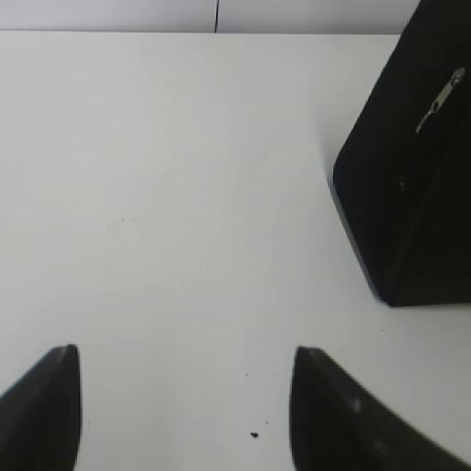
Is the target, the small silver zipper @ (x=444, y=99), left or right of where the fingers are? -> right
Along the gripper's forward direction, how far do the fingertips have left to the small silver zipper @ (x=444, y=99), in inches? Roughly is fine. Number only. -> 10
